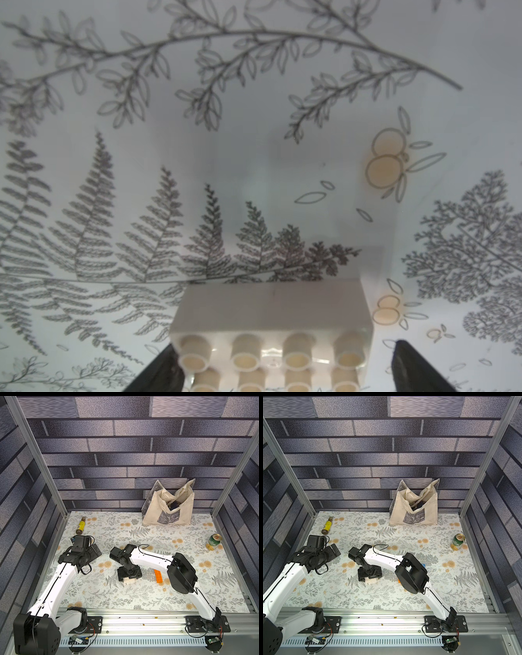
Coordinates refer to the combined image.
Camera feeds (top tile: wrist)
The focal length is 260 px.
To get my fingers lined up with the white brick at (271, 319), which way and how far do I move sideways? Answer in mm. 5 mm to the left
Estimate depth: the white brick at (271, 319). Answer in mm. approx. 82 mm
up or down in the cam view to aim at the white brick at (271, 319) up
